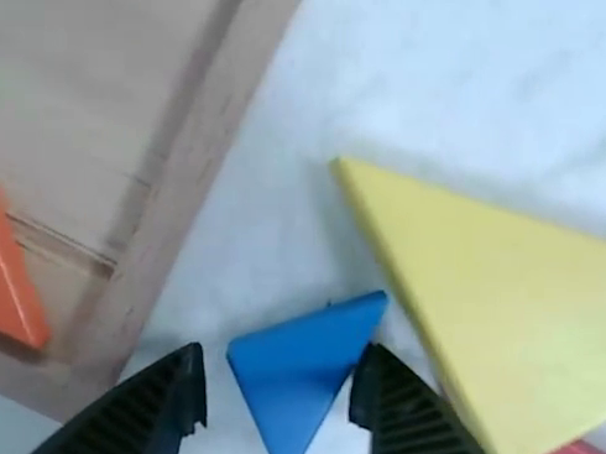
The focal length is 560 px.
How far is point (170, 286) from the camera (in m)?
0.128
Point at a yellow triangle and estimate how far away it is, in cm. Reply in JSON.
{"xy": [470, 312], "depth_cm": 11.5}
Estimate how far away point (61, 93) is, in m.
0.113
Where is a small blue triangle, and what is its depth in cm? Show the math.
Pixel: (303, 363)
Opposite edges: (243, 336), (339, 391)
Apparent size = sqrt((339 - 243)**2 + (391 - 336)**2) = 111 px
True size ~ 2.5 cm
Depth = focal length * true size / apparent size = 560 * 2.5 / 111 = 12.6 cm
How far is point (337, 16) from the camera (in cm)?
10.6
